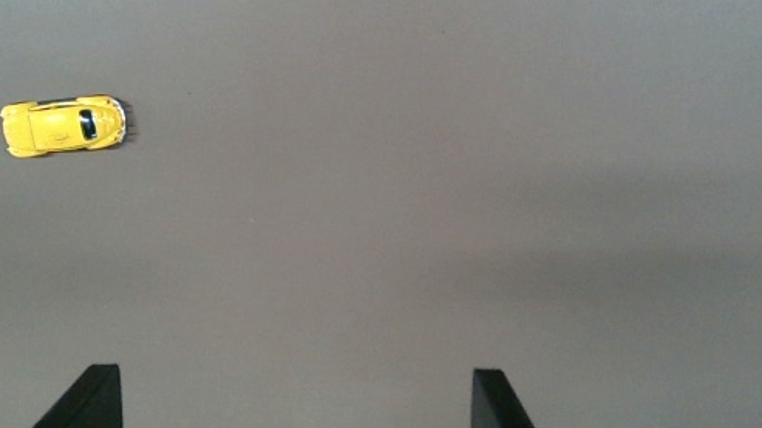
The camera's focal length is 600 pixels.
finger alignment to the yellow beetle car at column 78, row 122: 20.6 cm left, then 5.4 cm up
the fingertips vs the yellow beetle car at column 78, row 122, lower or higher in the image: lower
